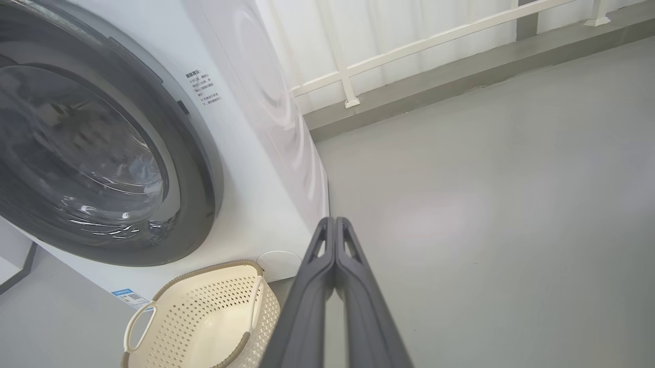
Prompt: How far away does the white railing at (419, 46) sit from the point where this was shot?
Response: approximately 1165 millimeters

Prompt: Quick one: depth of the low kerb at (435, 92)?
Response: approximately 1133 millimeters

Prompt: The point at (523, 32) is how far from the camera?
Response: approximately 1204 millimeters

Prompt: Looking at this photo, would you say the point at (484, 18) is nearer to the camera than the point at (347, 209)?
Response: no

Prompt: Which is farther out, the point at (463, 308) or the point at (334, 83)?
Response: the point at (334, 83)

